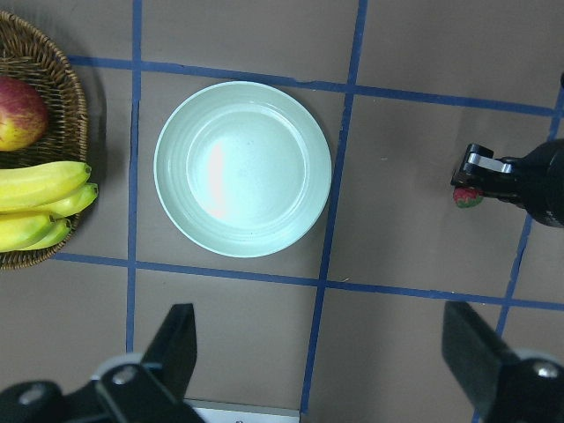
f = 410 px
Q1. Depth of the plate from the viewer? In mm, please. Number only.
A1. 472

Q2. teleop here, will the plate fit between the pads at 440 mm open?
A2. Yes.

